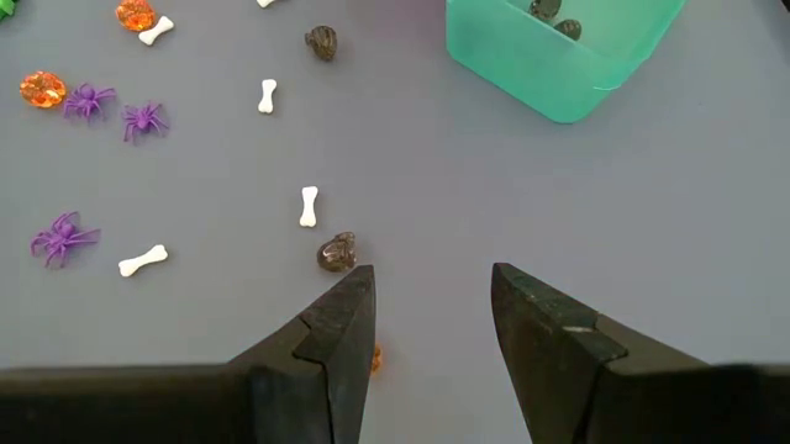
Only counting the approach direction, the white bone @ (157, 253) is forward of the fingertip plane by 11 centimetres.
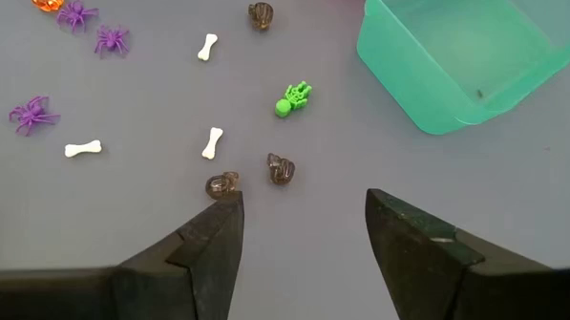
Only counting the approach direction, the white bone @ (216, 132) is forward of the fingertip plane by 13 centimetres.
